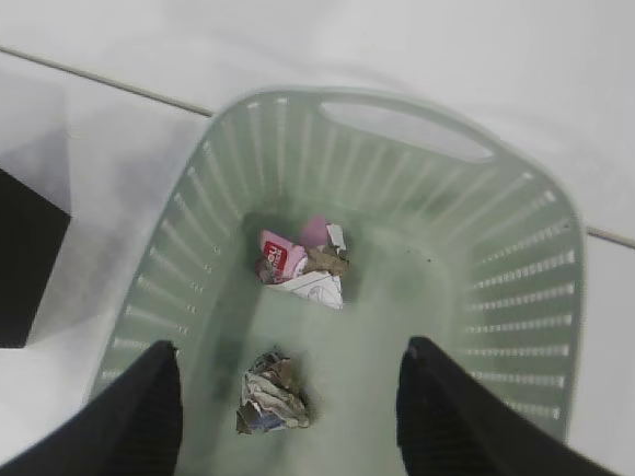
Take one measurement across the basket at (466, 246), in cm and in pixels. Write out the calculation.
Physical span ≈ 16.2 cm
Edges: (124, 306), (581, 306)
Span in pixels = 581 - 124 = 457 px
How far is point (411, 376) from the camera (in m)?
0.109
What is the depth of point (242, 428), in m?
0.248
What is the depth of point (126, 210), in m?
0.287
